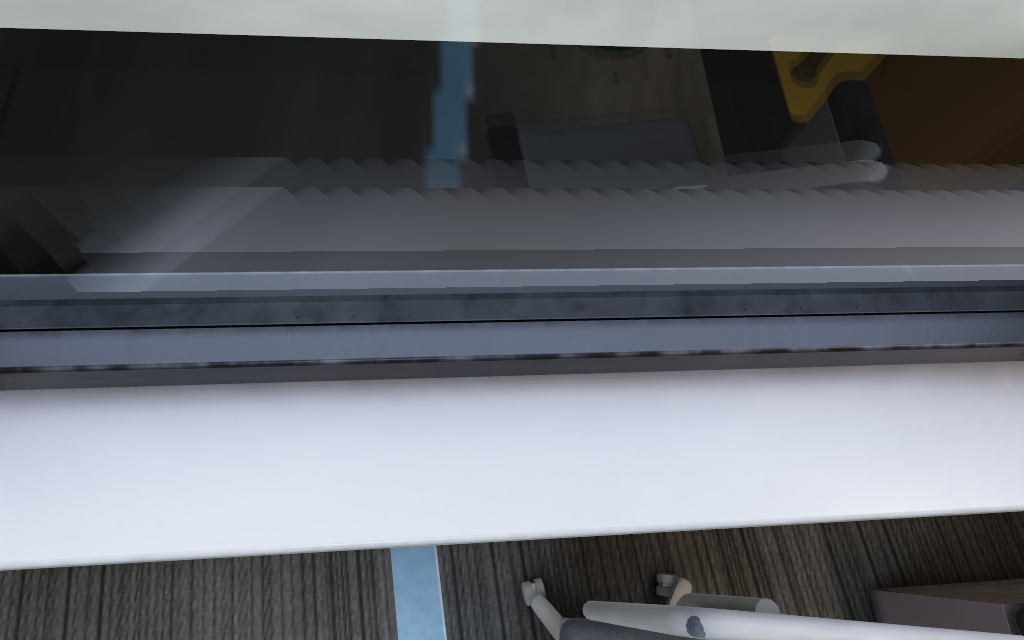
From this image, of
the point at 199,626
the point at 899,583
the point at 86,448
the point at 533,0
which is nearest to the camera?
the point at 86,448

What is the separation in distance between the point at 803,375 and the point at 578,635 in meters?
0.687

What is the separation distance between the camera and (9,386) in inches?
16.55

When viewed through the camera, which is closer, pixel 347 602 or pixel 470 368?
pixel 470 368

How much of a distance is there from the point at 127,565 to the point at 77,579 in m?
0.110

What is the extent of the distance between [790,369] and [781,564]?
1.282 meters

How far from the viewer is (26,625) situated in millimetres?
1327

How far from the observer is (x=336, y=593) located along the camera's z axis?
4.614 ft

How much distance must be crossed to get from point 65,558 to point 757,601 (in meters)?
0.783

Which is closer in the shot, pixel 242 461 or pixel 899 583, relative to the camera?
pixel 242 461

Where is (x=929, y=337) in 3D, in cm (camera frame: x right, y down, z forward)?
(33.5, 1.4, 46.2)

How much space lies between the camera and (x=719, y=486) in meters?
0.454

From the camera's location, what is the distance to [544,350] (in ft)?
1.408

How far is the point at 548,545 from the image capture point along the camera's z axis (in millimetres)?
1489

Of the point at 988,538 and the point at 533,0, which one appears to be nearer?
the point at 988,538

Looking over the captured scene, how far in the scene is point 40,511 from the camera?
0.406m

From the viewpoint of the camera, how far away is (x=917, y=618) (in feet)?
4.461

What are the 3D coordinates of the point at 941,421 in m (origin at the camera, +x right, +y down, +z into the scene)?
(0.366, 0.086, 0.491)

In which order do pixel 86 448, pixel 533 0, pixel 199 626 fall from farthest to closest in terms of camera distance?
pixel 533 0, pixel 199 626, pixel 86 448

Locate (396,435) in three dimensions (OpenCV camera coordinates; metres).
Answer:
(-0.090, 0.090, 0.446)

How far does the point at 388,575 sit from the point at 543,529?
1157 mm

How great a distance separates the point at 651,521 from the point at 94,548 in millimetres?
399

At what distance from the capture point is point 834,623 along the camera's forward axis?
1.828ft
